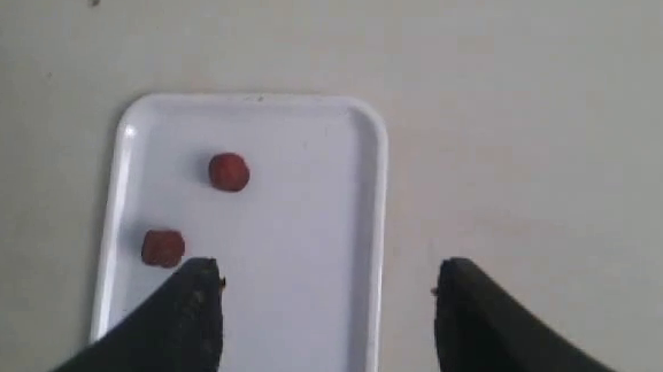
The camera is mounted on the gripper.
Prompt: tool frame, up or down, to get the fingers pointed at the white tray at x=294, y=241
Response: down

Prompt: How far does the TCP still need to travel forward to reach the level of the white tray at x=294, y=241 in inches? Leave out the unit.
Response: 8.1

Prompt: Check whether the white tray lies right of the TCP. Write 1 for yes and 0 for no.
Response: 0

